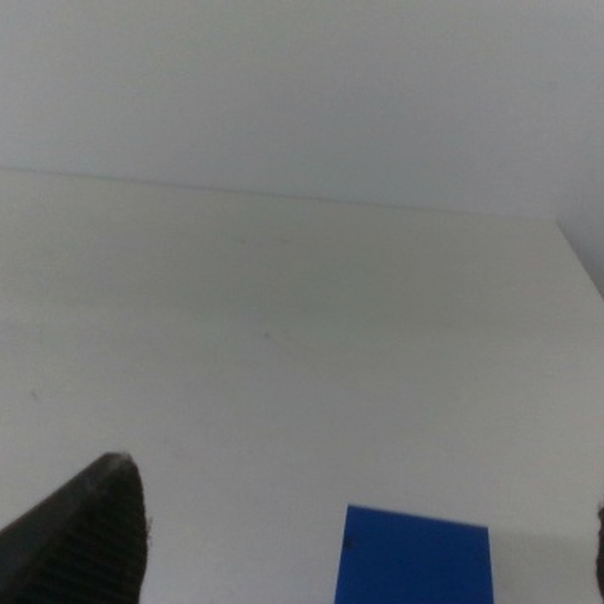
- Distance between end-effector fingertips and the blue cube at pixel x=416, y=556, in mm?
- That's about 148 mm.
